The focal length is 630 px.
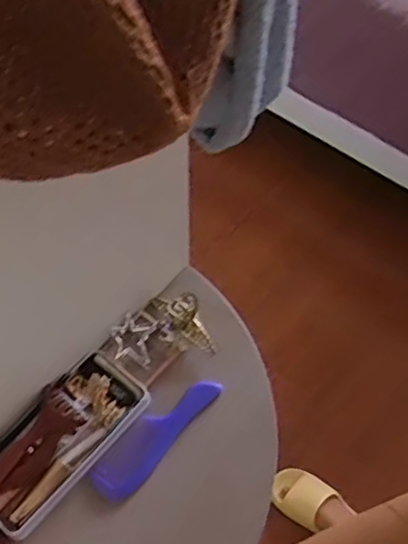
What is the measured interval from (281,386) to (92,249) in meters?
1.554

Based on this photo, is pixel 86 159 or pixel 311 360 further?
pixel 311 360

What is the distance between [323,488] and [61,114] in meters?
1.356

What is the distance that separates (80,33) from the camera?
0.718 ft

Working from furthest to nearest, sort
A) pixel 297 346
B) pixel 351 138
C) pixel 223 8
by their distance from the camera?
pixel 297 346 → pixel 351 138 → pixel 223 8

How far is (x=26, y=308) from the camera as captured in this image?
77.9cm

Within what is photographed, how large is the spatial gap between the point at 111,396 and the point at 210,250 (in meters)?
1.411

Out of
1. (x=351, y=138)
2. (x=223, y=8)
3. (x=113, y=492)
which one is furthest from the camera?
(x=351, y=138)

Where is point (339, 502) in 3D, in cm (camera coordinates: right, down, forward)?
(30.8, 52.2, 140.0)

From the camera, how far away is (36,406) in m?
0.690

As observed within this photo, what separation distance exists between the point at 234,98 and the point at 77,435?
0.461 metres

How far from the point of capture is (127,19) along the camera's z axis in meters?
0.224

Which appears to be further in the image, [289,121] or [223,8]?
[289,121]

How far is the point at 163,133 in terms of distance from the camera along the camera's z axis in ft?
0.841

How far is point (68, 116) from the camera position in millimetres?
235

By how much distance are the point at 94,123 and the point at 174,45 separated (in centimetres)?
5.4

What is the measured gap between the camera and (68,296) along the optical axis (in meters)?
0.795

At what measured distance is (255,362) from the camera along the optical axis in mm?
770

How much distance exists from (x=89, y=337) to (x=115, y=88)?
24.29 inches

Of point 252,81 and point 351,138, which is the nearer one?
point 252,81

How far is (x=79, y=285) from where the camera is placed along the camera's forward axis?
31.28 inches

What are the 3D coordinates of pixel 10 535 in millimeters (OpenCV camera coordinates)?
(-211, 287, 645)

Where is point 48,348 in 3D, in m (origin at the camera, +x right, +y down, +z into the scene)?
(-0.203, 0.099, 0.800)
